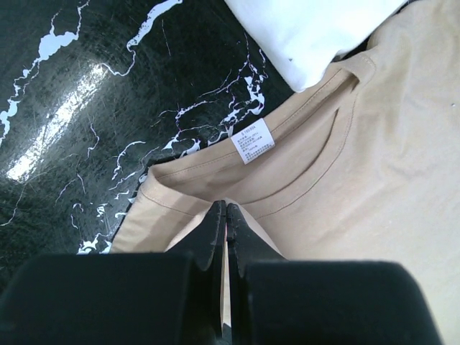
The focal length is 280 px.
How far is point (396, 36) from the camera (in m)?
0.217
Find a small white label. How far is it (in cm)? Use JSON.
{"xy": [253, 141], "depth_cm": 23.3}
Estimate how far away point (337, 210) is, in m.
0.286
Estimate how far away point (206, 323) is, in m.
0.063
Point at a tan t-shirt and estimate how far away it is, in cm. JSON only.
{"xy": [356, 181], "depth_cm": 28.0}
